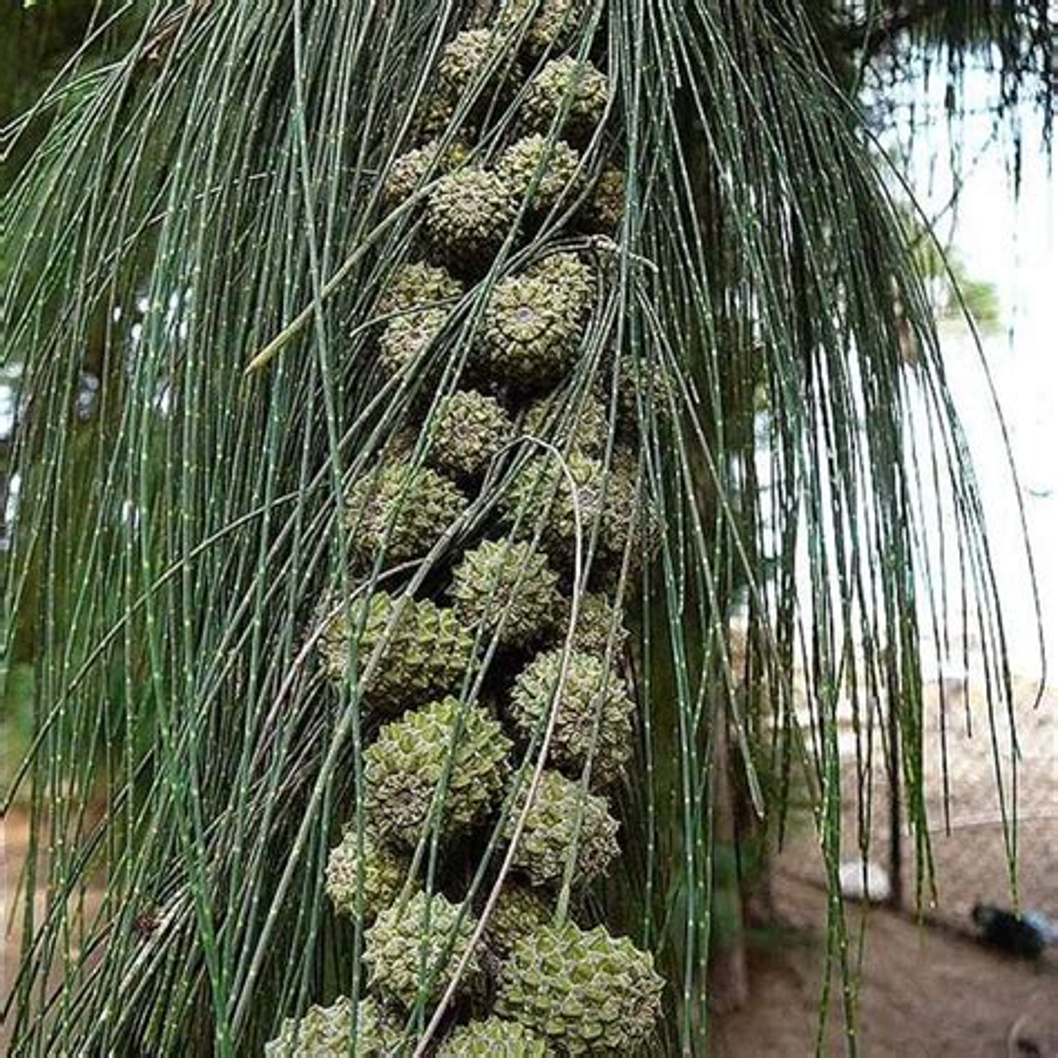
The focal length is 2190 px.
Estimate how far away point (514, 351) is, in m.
0.389
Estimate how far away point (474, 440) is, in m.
0.382
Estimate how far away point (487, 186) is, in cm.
40.3
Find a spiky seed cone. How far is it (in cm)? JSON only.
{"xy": [405, 655], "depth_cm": 36.0}
